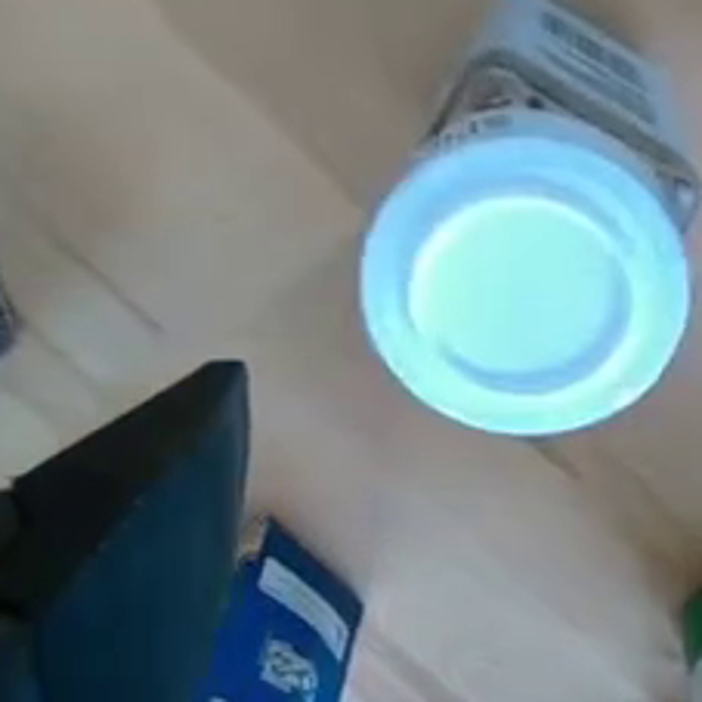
Input: Would the white lid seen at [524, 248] be cut away before the middle if you cropped the photo bit by bit from its left side?
Output: No.
Input: For the quickest grab of the white lid, should the gripper parked at the left or right edge of the picture be used?
Output: Right.
